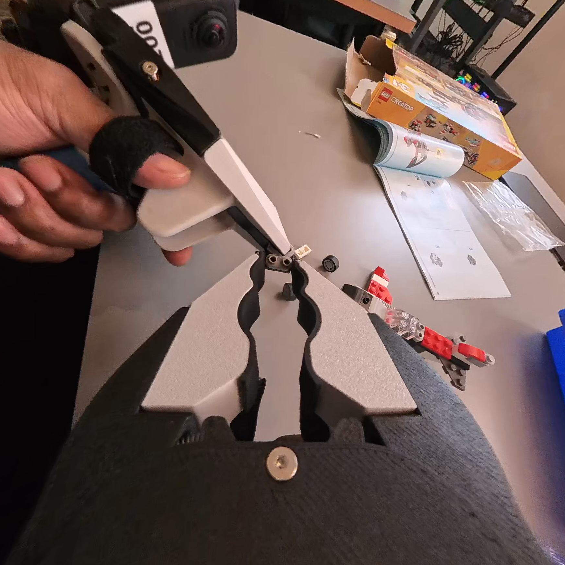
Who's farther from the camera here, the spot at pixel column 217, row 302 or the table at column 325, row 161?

table at column 325, row 161

